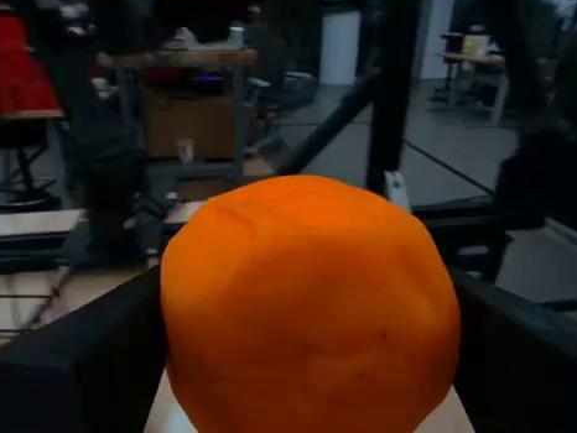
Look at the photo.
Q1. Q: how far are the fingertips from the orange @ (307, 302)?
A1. 2.8 cm.

